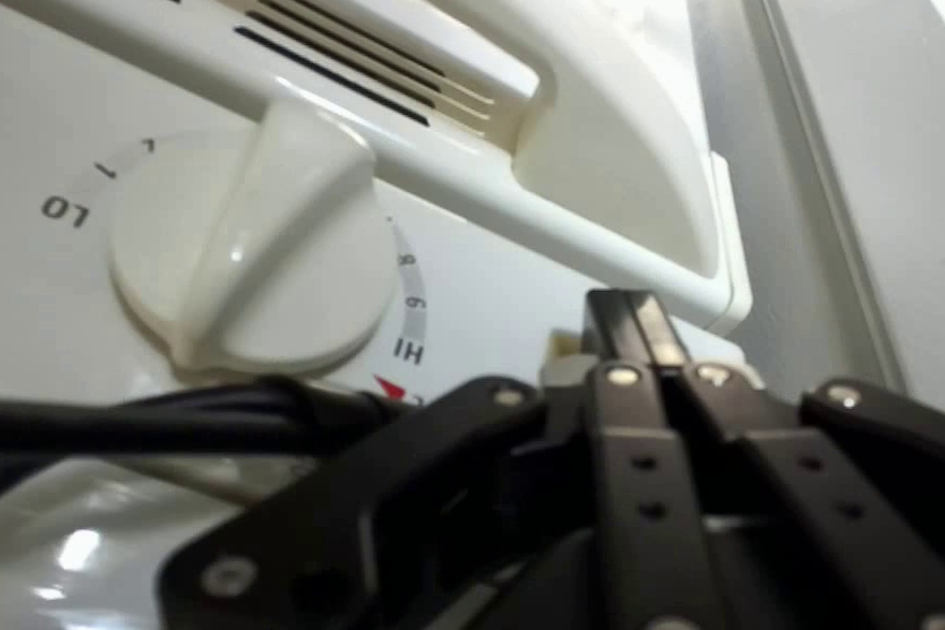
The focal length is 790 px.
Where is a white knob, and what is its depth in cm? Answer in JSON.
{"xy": [251, 232], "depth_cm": 13.8}
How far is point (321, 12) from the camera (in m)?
0.201
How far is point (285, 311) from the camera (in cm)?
14.1
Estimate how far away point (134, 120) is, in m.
0.159
